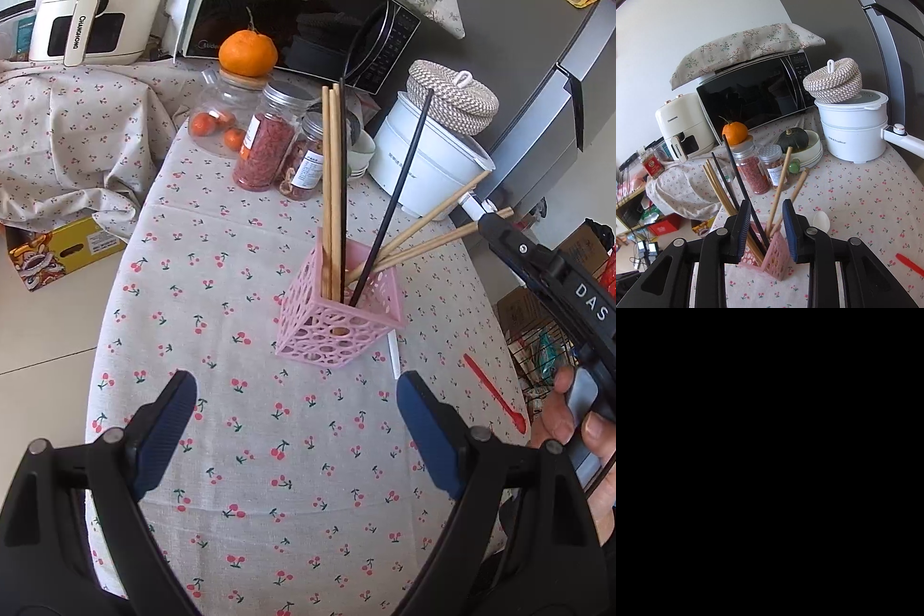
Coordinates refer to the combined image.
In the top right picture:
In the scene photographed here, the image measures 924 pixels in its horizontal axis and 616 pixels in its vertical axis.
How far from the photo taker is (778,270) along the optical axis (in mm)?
183

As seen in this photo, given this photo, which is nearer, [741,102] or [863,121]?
[863,121]

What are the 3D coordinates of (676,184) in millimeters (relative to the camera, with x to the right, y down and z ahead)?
(-427, 132, 562)

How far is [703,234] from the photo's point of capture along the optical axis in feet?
2.03

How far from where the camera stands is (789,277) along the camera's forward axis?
0.19 meters

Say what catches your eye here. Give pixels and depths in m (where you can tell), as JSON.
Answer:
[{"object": "microwave", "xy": [756, 95], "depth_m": 0.520}, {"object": "air fryer", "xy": [683, 127], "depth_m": 0.536}, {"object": "dark squash", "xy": [793, 140], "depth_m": 0.421}, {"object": "black chopstick", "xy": [742, 187]}]

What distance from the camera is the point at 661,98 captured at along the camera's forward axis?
2.169ft

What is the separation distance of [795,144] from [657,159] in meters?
0.67

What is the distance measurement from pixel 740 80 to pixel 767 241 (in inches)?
19.77

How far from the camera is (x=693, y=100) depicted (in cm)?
54.8

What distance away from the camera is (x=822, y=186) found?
1.177 ft

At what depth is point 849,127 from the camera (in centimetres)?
32.8

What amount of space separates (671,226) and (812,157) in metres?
0.99

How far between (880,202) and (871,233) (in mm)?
85

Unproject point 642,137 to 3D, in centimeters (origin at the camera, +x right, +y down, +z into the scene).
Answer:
(-84.3, -13.6, 69.8)

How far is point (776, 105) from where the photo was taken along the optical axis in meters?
0.56

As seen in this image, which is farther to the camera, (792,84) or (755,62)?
(792,84)

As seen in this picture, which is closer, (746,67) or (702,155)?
(746,67)
